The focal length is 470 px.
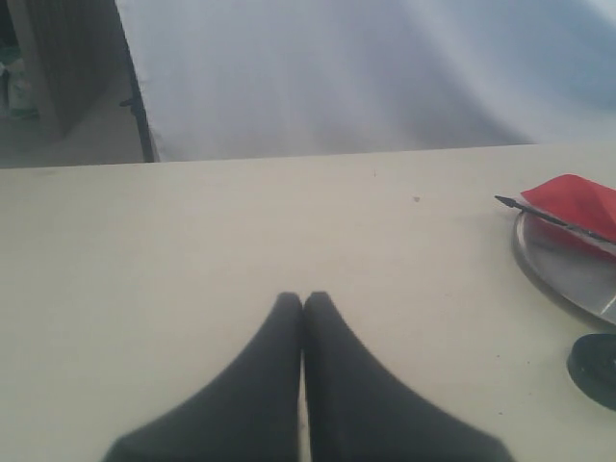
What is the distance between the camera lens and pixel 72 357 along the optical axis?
37.4cm

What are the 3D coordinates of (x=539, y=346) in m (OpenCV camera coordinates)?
(0.189, 0.111, 0.389)

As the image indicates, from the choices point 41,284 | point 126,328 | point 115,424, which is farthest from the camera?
point 41,284

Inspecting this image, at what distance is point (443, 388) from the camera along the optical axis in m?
0.35

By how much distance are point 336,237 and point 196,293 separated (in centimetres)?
16.7

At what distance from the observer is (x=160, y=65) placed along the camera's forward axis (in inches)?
40.37

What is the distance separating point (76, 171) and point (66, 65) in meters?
2.33

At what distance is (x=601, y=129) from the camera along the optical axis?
1.22 meters

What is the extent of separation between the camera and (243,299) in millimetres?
434

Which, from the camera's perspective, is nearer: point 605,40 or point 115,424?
point 115,424

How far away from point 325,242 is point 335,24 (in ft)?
2.11

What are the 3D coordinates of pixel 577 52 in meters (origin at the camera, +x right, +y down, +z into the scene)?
(0.631, -0.367, 1.115)

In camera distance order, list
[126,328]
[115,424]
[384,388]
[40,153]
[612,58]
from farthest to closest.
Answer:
[40,153] > [612,58] > [126,328] > [115,424] > [384,388]

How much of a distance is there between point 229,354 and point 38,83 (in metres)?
2.61

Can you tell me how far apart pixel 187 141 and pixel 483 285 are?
821 mm

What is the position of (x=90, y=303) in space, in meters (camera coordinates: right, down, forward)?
(-0.194, 0.084, 0.429)

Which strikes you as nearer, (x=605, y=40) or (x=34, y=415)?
(x=34, y=415)

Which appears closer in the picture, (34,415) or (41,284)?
(34,415)

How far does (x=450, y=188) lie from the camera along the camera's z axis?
641 mm

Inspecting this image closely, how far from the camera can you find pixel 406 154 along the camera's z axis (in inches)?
29.20

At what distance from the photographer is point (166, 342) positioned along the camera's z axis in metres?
0.39

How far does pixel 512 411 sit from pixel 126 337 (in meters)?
0.30

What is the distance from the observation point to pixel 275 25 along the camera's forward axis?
99.1 cm
